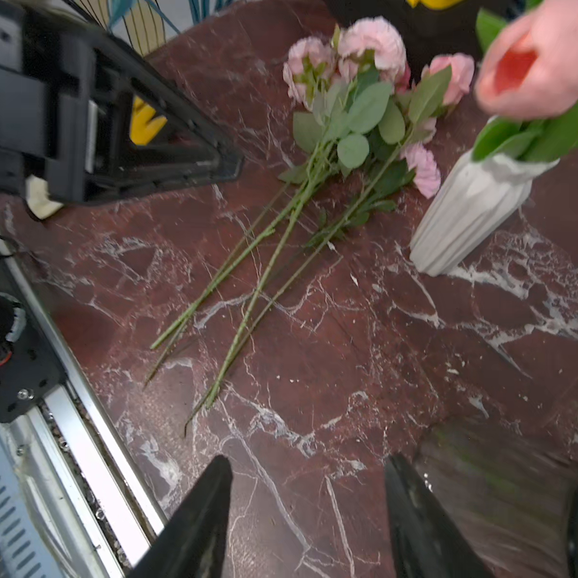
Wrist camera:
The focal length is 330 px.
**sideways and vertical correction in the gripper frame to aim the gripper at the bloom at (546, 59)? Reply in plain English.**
The in-plane displacement from the gripper axis to the bloom at (546, 59) amounts to 7.1 cm right and 10.1 cm up.

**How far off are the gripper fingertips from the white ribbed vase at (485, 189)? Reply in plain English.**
Distance from the claw tips to the white ribbed vase at (485, 189) is estimated at 23.7 cm.

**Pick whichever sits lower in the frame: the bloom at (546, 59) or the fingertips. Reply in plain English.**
The fingertips are lower in the frame.

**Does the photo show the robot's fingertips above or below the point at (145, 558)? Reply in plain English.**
In the photo, the robot's fingertips are above the point at (145, 558).

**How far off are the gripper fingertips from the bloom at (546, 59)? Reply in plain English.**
Distance from the claw tips to the bloom at (546, 59) is estimated at 13.4 cm.

